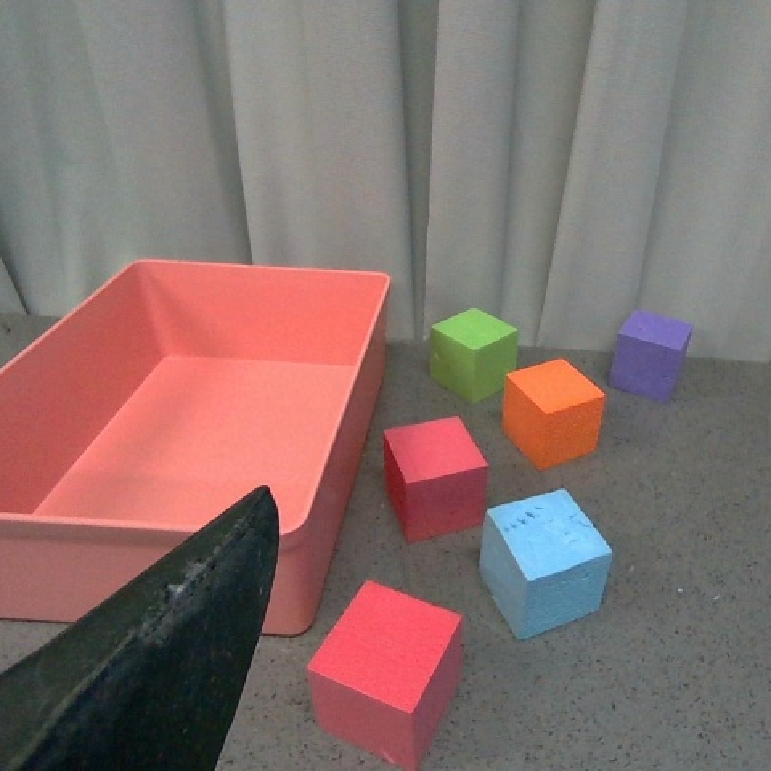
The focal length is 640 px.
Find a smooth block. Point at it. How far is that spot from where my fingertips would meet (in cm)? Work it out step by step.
Where the fingertips would meet: pixel (547, 511), depth ≈ 10.2 cm
Smooth block: pixel (545, 561), depth ≈ 37.9 cm
Forward = object depth − fingertip depth = 37.9 − 10.2 = 27.7 cm
Right of the fingertips ≈ 2.7 cm
Down from the fingertips ≈ 8.0 cm
Distance = √(forward² + right² + down²) = √(27.7² + 2.7² + 8.0²) = 29.0 cm
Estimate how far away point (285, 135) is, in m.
0.602
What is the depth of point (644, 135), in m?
0.575
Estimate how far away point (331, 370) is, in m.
0.647
